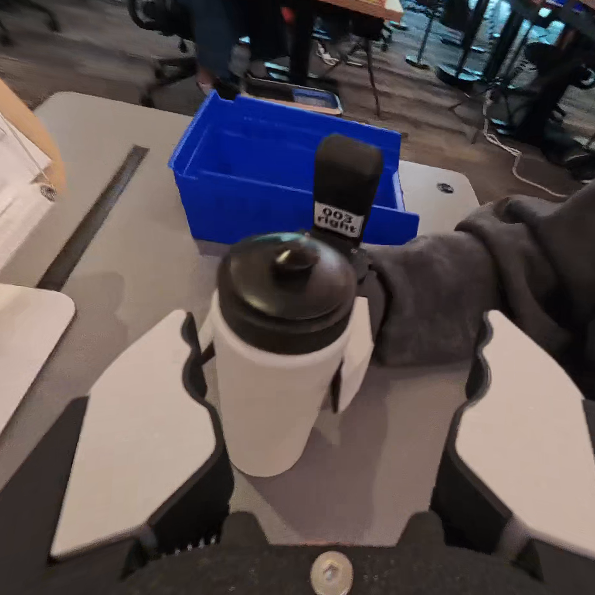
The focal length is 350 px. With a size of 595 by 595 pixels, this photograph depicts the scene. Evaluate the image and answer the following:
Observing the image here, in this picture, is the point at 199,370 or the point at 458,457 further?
the point at 199,370

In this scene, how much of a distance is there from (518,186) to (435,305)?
239.2 centimetres

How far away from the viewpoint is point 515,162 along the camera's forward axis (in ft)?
8.091

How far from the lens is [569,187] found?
235.4cm

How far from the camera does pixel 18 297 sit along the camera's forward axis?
383mm

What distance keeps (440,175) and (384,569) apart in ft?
2.519

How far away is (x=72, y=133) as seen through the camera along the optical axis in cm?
60.2

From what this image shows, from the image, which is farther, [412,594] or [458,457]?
[458,457]

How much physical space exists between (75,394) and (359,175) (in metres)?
0.300

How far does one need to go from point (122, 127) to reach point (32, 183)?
0.385 meters

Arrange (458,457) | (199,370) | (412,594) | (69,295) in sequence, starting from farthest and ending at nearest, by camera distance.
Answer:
(69,295)
(199,370)
(458,457)
(412,594)

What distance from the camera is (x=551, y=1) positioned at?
2.270m

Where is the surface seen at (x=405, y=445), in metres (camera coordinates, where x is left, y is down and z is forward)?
(-0.106, 0.145, 0.320)

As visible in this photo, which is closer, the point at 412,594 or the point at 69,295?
the point at 412,594

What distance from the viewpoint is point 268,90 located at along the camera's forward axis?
63.97 inches

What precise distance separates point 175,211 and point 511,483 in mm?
519

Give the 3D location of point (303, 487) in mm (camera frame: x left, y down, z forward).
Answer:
(-6, 164, 287)

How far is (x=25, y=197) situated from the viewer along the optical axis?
11.14 inches

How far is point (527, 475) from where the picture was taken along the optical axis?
0.192ft

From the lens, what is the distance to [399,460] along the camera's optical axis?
0.309 meters

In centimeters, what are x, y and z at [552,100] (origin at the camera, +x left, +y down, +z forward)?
(-190.1, -144.9, 255.7)

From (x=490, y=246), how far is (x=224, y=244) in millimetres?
335

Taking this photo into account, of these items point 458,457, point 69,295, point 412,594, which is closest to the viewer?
point 412,594
